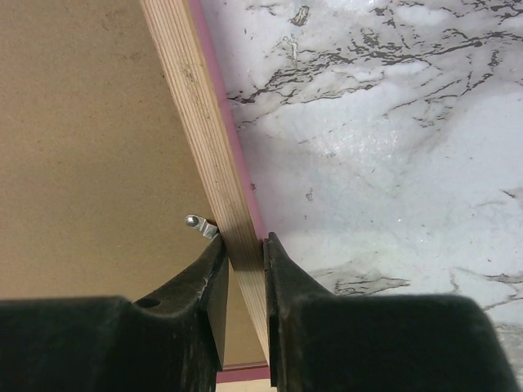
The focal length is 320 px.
Give me the side offset to the small metal clip, measured from the fingertips. In inches, please. Digits only. Positive means left.
1.1
What is the projected distance from the fingertips to the small metal clip along the approach direction? In inches, please. Digits only.
0.3
